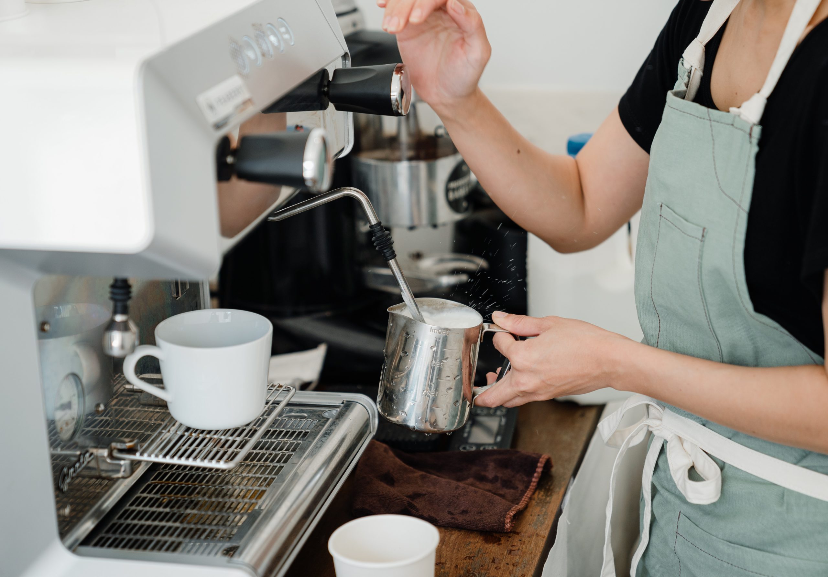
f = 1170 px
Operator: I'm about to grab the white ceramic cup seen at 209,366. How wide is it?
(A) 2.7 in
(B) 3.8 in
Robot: B
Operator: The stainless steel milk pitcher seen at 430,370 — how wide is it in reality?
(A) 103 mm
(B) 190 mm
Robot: A
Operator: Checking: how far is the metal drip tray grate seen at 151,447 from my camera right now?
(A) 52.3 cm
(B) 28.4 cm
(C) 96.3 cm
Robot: C
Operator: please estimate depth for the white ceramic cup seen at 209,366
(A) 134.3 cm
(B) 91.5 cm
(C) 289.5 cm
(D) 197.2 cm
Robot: B
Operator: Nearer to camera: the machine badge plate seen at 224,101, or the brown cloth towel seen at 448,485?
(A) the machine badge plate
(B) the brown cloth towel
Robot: A
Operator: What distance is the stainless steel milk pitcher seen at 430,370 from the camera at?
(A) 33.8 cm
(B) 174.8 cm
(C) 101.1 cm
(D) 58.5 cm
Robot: C
